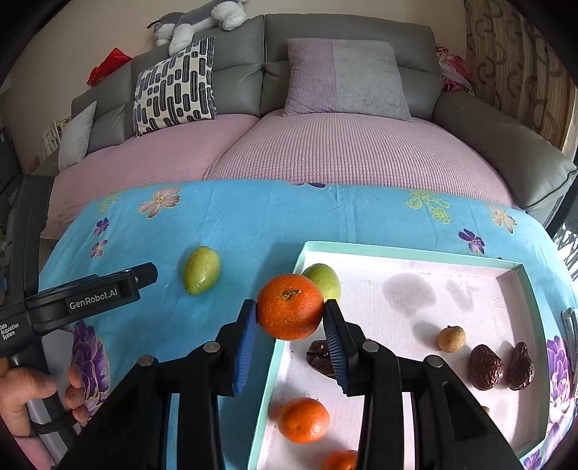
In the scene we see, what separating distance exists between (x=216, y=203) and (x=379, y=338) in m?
0.272

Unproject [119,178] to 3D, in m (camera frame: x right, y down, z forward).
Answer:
(-0.466, -0.195, 0.457)

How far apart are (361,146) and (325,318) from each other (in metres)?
0.402

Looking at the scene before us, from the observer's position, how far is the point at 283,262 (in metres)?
0.234

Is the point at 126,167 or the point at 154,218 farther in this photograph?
the point at 126,167

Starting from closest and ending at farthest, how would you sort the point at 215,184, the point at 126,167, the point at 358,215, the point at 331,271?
the point at 331,271
the point at 358,215
the point at 215,184
the point at 126,167

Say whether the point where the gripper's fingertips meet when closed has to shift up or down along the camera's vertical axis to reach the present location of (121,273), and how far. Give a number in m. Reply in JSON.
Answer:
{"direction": "up", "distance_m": 0.020}

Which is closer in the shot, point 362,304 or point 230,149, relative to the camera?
point 362,304

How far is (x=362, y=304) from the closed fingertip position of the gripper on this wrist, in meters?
0.093

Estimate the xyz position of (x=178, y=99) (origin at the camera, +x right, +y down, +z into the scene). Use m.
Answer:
(-0.396, -0.540, 0.596)

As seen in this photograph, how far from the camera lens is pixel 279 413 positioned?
4.67 inches

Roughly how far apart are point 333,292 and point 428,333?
0.337ft

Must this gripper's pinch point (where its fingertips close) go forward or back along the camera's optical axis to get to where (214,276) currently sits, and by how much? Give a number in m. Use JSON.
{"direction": "forward", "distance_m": 0.084}

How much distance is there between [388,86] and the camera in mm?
492

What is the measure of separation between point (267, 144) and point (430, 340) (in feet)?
1.464

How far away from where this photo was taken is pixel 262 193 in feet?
1.026

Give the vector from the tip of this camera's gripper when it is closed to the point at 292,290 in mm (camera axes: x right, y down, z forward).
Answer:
(1, -15, -15)

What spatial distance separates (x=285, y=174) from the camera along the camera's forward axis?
1.236 feet

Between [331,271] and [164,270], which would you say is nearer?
[331,271]

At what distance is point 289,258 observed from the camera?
0.776 feet

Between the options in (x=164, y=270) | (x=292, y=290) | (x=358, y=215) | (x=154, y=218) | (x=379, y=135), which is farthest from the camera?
(x=379, y=135)

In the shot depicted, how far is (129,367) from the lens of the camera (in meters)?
0.155

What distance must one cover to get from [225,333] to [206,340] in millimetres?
114

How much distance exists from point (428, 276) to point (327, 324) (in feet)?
0.533

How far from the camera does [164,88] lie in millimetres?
571

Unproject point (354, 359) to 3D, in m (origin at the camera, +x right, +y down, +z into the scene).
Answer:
(0.024, 0.040, 0.071)

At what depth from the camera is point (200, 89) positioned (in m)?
0.609
